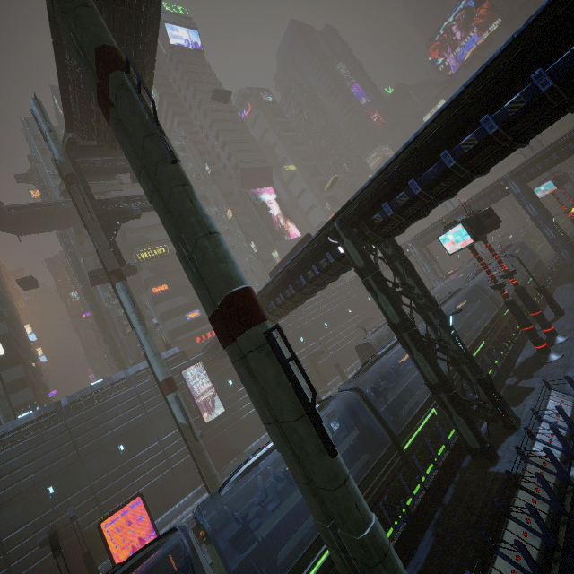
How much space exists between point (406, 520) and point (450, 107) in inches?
551

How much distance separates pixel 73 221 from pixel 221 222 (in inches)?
996

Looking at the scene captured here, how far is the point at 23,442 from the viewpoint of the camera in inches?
960

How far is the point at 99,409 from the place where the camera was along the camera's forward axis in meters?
27.7

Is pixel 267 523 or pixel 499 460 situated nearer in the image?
pixel 267 523

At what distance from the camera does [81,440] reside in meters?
26.1

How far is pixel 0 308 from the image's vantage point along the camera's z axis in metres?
36.4

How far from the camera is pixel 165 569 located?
16016 mm

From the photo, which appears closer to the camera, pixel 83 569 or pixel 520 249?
pixel 83 569

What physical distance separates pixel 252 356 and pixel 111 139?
75.0 ft

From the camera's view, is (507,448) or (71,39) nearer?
(71,39)

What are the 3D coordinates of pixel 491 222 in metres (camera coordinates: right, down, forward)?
(13.33, -4.19, 18.75)

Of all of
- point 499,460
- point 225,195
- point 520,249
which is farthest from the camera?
point 225,195

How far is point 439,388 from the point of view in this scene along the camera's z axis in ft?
41.2

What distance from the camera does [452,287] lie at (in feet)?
117

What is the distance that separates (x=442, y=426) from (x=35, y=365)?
56.1 m

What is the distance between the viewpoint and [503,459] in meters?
11.5

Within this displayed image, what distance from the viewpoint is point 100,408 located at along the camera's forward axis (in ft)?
91.1

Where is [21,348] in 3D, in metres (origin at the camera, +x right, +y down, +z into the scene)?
(-36.14, 8.35, 39.00)

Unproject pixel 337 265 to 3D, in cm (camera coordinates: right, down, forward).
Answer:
(262, -109, 1484)

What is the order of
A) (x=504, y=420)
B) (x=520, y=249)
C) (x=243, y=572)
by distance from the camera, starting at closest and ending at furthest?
(x=243, y=572) → (x=504, y=420) → (x=520, y=249)

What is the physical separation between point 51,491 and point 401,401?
29.3 m

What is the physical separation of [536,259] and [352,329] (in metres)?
25.2
